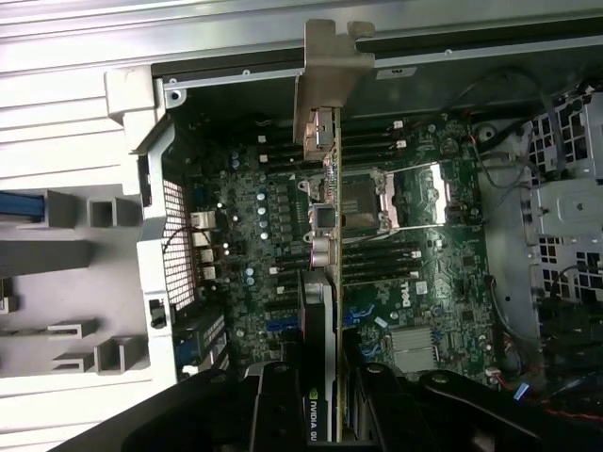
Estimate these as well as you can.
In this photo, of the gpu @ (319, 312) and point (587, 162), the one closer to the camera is the gpu @ (319, 312).
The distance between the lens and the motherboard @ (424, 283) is 39.5 cm.
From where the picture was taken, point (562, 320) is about 32.4 cm away.
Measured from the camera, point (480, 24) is 41.8 cm away.
